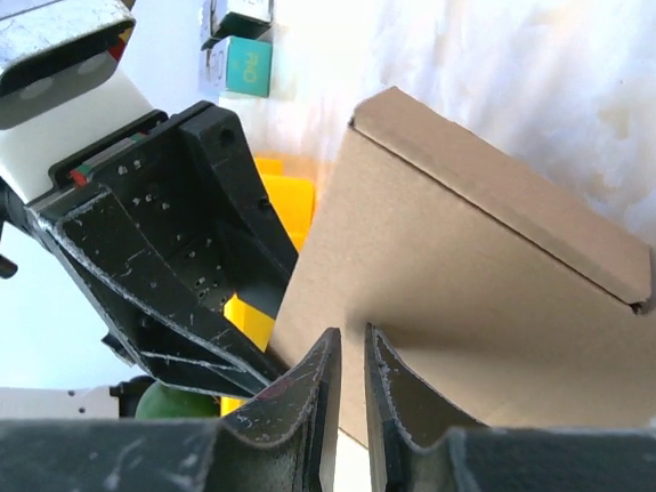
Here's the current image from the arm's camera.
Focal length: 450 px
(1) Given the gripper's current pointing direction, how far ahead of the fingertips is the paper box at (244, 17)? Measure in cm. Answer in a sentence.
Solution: The paper box at (244, 17) lies ahead of the gripper tips, along the gripper axis, by 35.7 cm.
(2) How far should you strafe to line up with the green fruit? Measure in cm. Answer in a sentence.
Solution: The left/right gap between the gripper fingers and the green fruit measures 14.9 cm to the left.
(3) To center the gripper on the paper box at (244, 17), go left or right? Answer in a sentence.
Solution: To grasp the paper box at (244, 17), the jaws have to slide left.
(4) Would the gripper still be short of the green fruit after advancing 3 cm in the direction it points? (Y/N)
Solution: Y
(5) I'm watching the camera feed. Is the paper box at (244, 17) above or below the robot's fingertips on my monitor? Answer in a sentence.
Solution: In the image, the paper box at (244, 17) is above the robot's fingertips.
